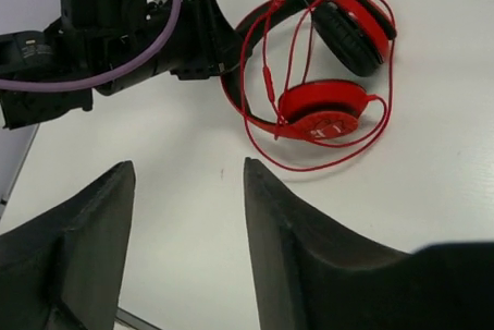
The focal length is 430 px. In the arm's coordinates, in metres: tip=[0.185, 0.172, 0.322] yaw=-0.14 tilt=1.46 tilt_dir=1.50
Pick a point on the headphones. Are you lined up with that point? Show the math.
Headphones: at (316, 111)
Going straight down, the gripper lands at: (403, 293)
Error right in the image ≈ -0.026 m
Error up in the image ≈ 0.157 m
Image right, in the arm's axes = (cos(yaw), sin(yaw)) = (cos(-0.14), sin(-0.14)) = (0.990, -0.140)
Image up, in the arm's axes = (-sin(yaw), cos(yaw)) = (0.140, 0.990)
Move = error right * image right + error up * image up = -0.026 * (0.990, -0.140) + 0.157 * (0.140, 0.990) = (-0.004, 0.159) m
Goal = tip + move = (0.185, 0.172) + (-0.004, 0.159) = (0.181, 0.331) m
Distance to move = sqrt((-0.004)^2 + 0.159^2) = 0.159 m
Lined up (within 0.02 m)? 0.159 >= 0.02, so no
